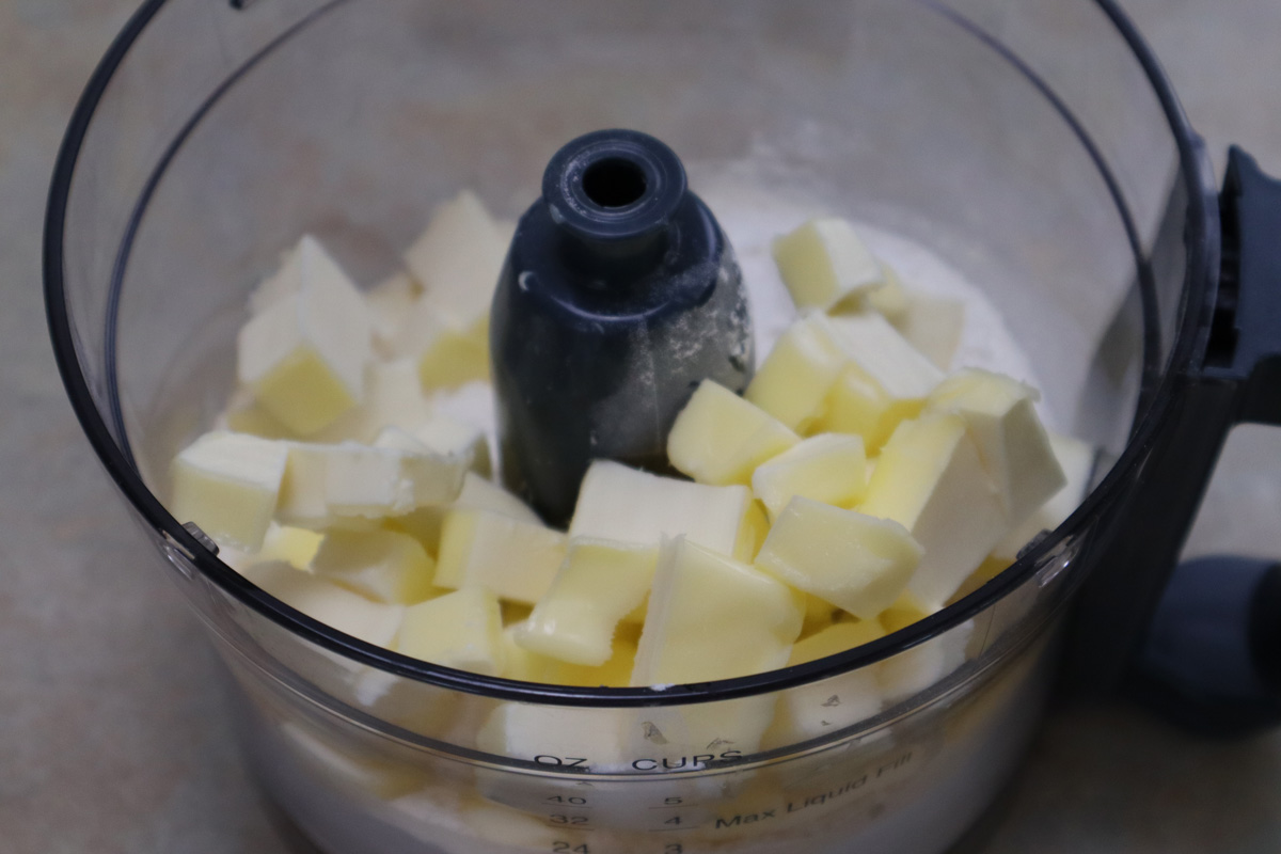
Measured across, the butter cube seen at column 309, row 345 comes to 2.4cm.
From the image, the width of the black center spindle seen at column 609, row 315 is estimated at 4.3cm.
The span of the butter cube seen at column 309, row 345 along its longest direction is 3.3cm.
